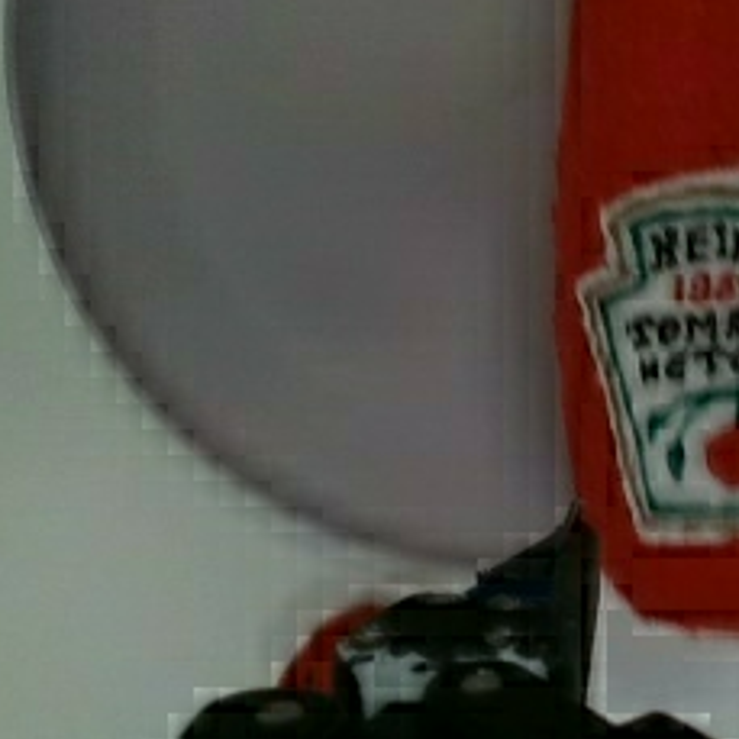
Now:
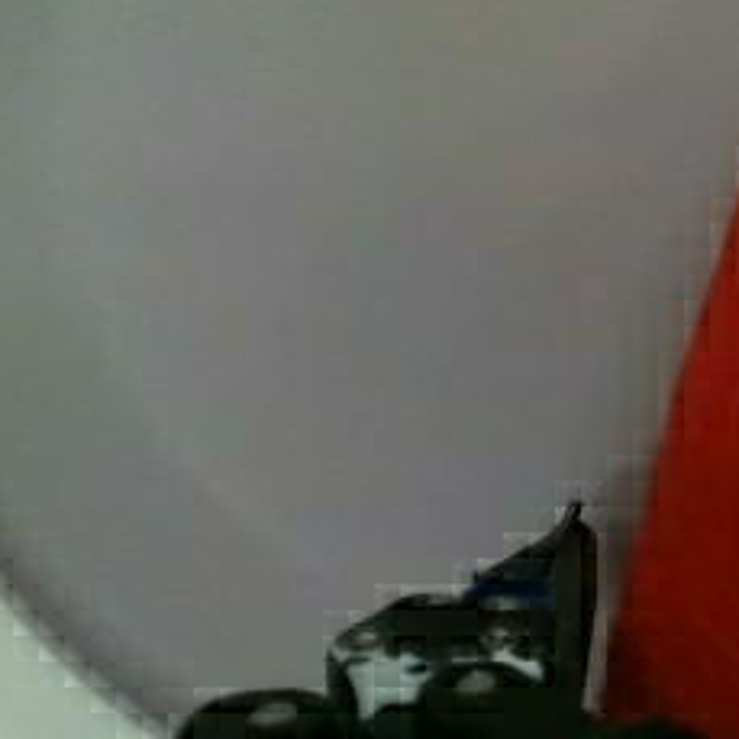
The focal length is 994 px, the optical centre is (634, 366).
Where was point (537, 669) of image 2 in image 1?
on the gripper
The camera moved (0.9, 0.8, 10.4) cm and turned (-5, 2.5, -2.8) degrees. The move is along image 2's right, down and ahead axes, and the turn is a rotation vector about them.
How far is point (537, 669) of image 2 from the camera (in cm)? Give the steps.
Match in image 1: it moves with the camera, so can't triangulate
Depth by eye ≈ 10.8 cm
